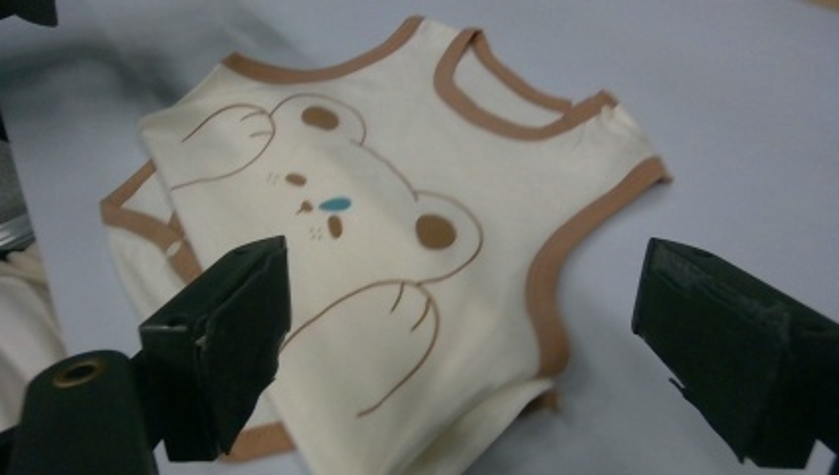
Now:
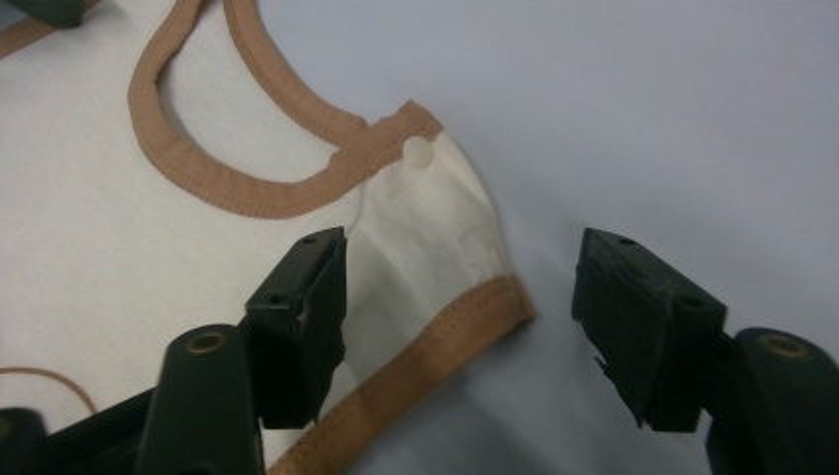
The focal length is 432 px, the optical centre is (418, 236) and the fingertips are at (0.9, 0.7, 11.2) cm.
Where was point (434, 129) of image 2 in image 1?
[614, 103]
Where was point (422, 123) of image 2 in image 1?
[610, 100]
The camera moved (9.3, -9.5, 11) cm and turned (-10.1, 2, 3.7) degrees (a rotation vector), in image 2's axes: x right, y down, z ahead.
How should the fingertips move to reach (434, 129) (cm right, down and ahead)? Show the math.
In image 1: (614, 103)
Lens distortion: small
Without the rotation = (614, 103) rotated by (10.1, -2, -3.7) degrees = (598, 4)
Shift in x = 598 - 434 = 164 px
Pixels from centre = 598 - 418 = 180 px
Depth = (focal length · move right - pixels from centre · move ahead) / shift = (432 · 9.3 - 180 · 11) / 164 = (4017.6 - 1980) / 164 = 2037.6 / 164 = 12.4 cm
Right of the camera = (x - centre x) · depth / focal length = (434 - 418) · 12.4 / 432 = 0.5 cm
Down from the camera = (y - centre y) · depth / focal length = (129 - 236) · 12.4 / 432 = -3.1 cm
From the fingertips = (right, down, depth) - fingertips = (0.5, -3.1, 12.4) - (0.9, 0.7, 11.2) = (-0.4, -3.8, 1.2) cm
Between the fingers? no
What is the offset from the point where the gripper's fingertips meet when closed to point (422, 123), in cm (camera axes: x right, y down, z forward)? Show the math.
In image 1: (610, 100)
Lens distortion: small
Without the rotation = (610, 100) rotated by (10.1, -2, -3.7) degrees = (594, 0)
Shift in x = 594 - 422 = 172 px
Pixels from centre = 594 - 418 = 176 px
Depth = (focal length · move right - pixels from centre · move ahead) / shift = (432 · 9.3 - 176 · 11) / 172 = (4017.6 - 1936) / 172 = 2081.6 / 172 = 12.1 cm
Right of the camera = (x - centre x) · depth / focal length = (422 - 418) · 12.1 / 432 = 0.1 cm
Down from the camera = (y - centre y) · depth / focal length = (123 - 236) · 12.1 / 432 = -3.2 cm
From the fingertips = (right, down, depth) - fingertips = (0.1, -3.2, 12.1) - (0.9, 0.7, 11.2) = (-0.8, -3.9, 0.9) cm
Between the fingers? no
